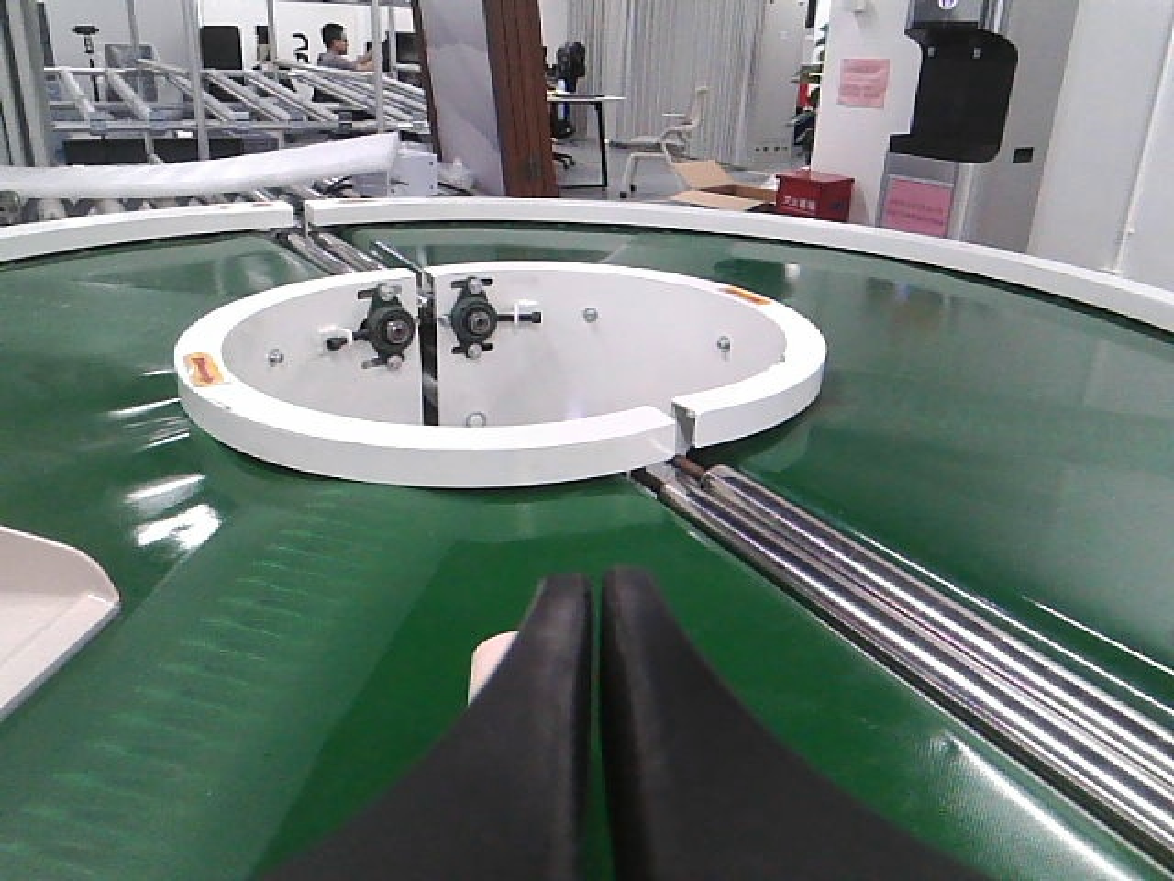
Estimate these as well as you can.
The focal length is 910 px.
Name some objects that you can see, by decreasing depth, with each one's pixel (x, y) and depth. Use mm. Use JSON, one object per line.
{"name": "white plastic panel", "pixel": [52, 237], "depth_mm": 1317}
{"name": "white plastic panel", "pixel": [608, 338], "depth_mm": 1201}
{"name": "white plastic panel", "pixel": [1145, 303], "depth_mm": 1171}
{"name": "white plastic panel", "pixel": [272, 342], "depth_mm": 981}
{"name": "white plastic panel", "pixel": [54, 599], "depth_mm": 524}
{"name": "metal rod", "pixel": [1110, 784], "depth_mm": 421}

